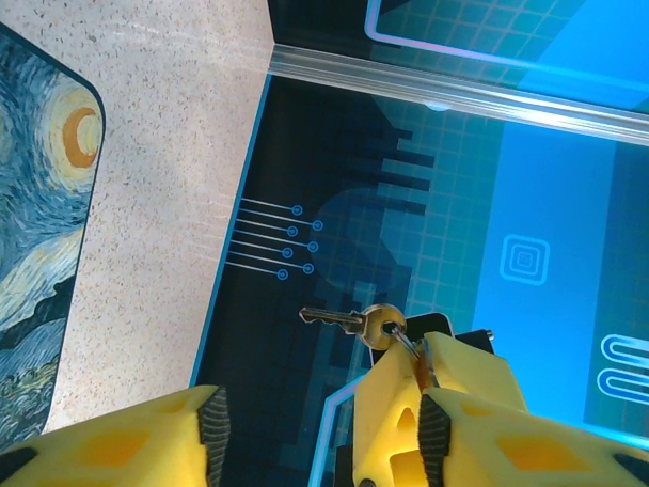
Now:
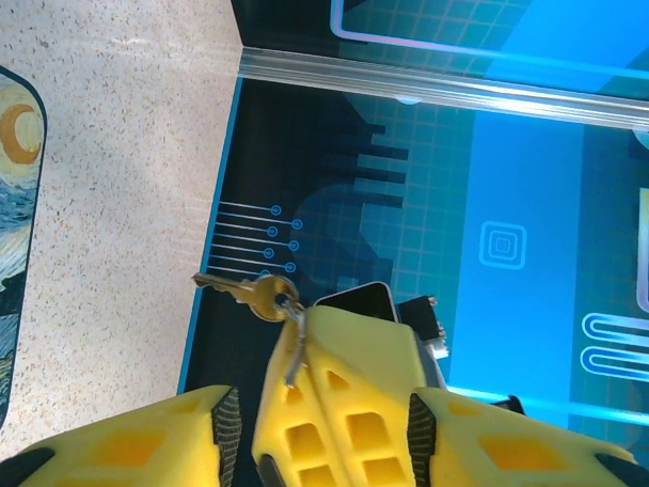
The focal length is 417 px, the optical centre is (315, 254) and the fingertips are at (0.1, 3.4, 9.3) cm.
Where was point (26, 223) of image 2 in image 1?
[79, 227]
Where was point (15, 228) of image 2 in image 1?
[69, 232]
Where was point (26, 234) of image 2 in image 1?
[78, 238]
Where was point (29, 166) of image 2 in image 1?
[86, 169]
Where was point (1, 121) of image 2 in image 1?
[66, 125]
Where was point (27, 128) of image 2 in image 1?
[87, 132]
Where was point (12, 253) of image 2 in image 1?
[64, 258]
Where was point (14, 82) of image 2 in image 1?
[80, 85]
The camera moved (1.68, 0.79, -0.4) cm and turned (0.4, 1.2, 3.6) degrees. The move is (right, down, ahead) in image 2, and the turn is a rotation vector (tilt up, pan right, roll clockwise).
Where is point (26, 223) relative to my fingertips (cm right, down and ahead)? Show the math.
Same point in image 1: (79, 227)
Lens distortion: small
Corrected for the turn = (79, 227) rotated by (-0.4, -1.2, -3.6) degrees = (66, 245)
Parallax in x = 66 - 26 = 40 px
Pixels from centre = 66 - 315 = -249 px
Depth = (focal length × move right - pixels from centre × move ahead) / parallax = (417 × 1.68 - (-249) × (-0.4)) / 40 = (700.56 - 99.6) / 40 = 600.96 / 40 = 15.0 cm
Right of the camera ≈ -10.6 cm
Down from the camera ≈ -1.1 cm
From the fingertips = (right, down, depth) - fingertips = (-10.6, -1.1, 15.0) - (0.1, 3.4, 9.3) = (-10.7, -4.5, 5.7) cm
Between the fingers? no
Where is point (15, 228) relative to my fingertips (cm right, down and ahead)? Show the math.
Same point in image 1: (69, 232)
Lens distortion: small
Corrected for the turn = (69, 232) rotated by (-0.4, -1.2, -3.6) degrees = (56, 251)
Parallax in x = 56 - 15 = 41 px
Pixels from centre = 56 - 315 = -259 px
Depth = (focal length × move right - pixels from centre × move ahead) / parallax = (417 × 1.68 - (-259) × (-0.4)) / 41 = (700.56 - 103.6) / 41 = 596.96 / 41 = 14.6 cm
Right of the camera ≈ -10.7 cm
Down from the camera ≈ -0.9 cm
From the fingertips = (right, down, depth) - fingertips = (-10.7, -0.9, 14.6) - (0.1, 3.4, 9.3) = (-10.8, -4.3, 5.3) cm
Between the fingers? no
